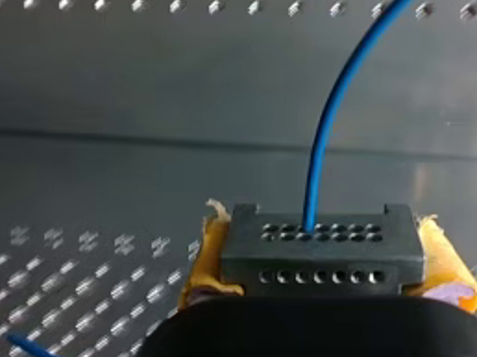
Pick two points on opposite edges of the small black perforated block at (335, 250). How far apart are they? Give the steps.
Actual size ≈ 4.2 cm
Opposite edges: (222, 250), (422, 250)
Size in pixels = 422 − 222 = 200 px
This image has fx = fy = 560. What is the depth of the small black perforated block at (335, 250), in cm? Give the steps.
Distance = focal length × actual size ÷ size in pixels = 560 × 4.2 ÷ 200 = 11.8 cm
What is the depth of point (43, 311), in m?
0.301
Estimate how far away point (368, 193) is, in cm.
26.9
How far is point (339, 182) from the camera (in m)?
0.270
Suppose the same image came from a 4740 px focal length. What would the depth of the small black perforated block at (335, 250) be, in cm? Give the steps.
Distance = focal length × actual size ÷ size in pixels = 4740 × 4.2 ÷ 200 = 99.5 cm
